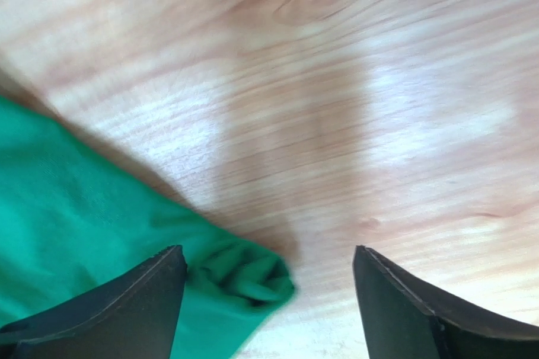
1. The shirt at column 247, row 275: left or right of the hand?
Left.
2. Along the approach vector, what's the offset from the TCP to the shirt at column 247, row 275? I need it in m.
0.013 metres.
